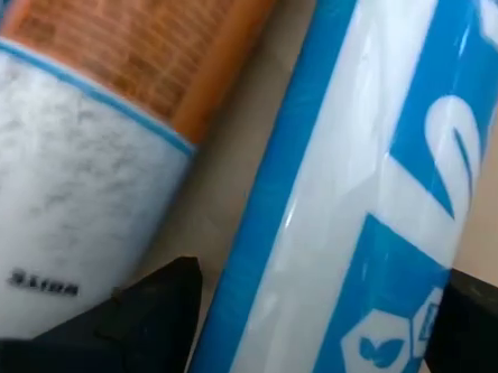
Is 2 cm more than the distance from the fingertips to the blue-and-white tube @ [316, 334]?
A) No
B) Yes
A) No
